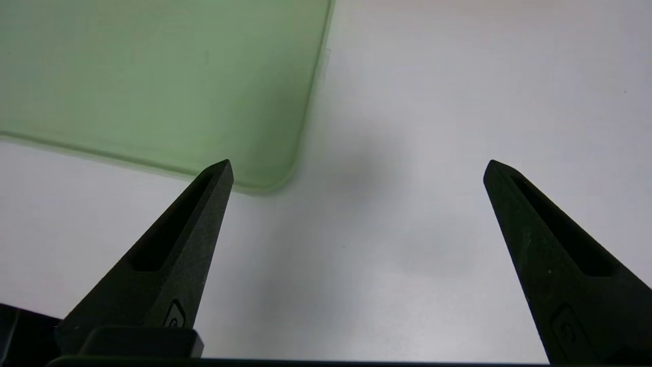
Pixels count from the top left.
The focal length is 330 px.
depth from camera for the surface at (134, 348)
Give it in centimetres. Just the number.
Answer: 5.4
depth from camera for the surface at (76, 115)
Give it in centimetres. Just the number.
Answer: 30.4
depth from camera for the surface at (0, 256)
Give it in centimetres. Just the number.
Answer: 29.4
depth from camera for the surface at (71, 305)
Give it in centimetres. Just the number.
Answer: 28.4
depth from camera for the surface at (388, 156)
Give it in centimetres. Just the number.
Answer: 28.0
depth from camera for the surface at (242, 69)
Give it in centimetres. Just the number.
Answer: 29.8
